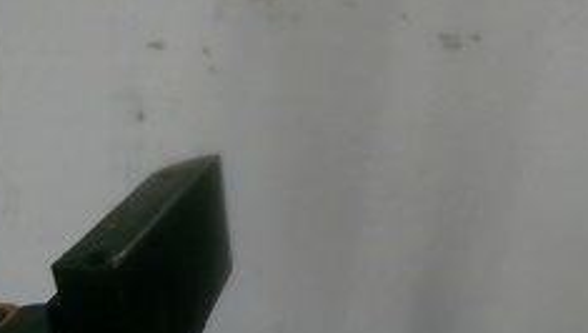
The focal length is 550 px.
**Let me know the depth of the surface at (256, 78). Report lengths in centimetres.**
23.4

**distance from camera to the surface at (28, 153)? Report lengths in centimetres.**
26.8

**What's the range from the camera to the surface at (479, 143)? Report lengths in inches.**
8.2

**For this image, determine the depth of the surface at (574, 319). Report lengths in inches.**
8.0

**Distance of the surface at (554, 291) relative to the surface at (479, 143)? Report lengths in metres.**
0.066

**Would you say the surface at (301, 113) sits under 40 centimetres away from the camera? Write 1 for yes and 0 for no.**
1

